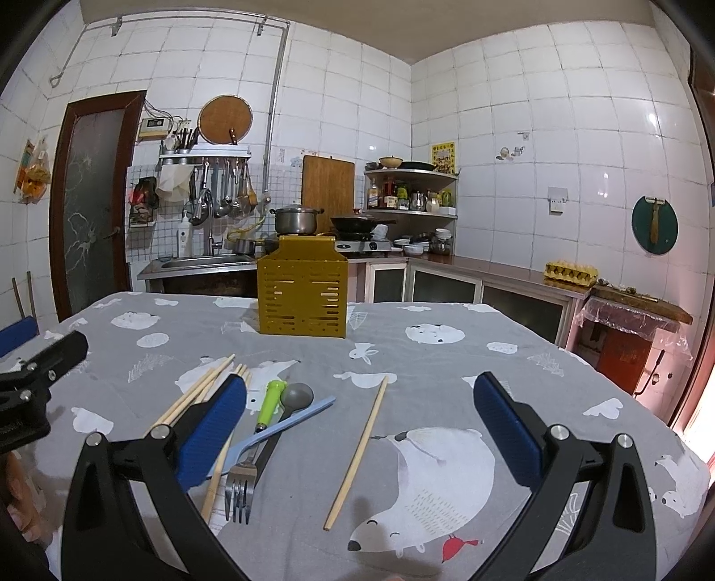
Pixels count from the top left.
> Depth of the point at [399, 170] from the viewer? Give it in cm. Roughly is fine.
192
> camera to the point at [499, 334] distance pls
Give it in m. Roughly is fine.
0.49
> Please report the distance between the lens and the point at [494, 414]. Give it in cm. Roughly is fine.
8
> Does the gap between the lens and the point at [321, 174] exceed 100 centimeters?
Yes
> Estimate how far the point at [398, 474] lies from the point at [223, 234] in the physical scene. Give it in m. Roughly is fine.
1.68
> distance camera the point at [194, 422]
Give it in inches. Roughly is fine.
3
